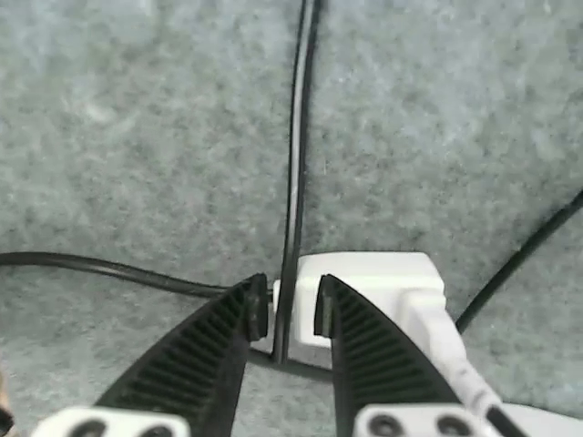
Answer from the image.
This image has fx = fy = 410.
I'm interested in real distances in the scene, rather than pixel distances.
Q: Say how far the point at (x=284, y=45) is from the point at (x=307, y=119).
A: 2.3 cm.
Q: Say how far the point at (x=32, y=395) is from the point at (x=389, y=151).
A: 18.4 cm.
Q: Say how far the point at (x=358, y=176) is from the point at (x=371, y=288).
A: 3.8 cm.
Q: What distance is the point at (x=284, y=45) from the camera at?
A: 12.3 cm.
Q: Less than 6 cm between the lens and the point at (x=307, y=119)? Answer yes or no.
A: No.
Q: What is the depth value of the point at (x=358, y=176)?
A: 14.1 cm.
